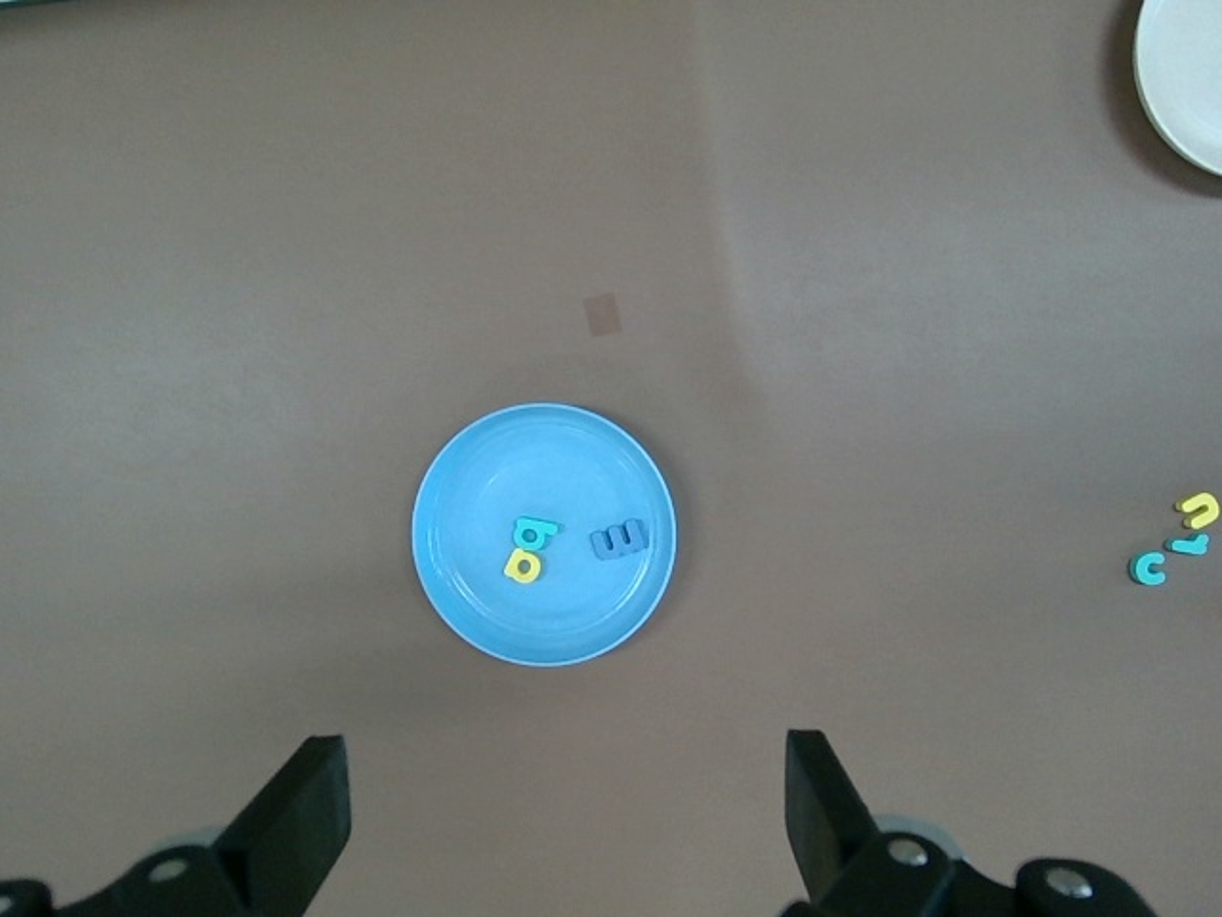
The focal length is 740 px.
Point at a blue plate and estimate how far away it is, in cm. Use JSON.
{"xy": [545, 535], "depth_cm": 56.3}
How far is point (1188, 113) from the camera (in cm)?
52.9
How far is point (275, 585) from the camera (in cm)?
58.6
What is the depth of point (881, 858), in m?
0.103
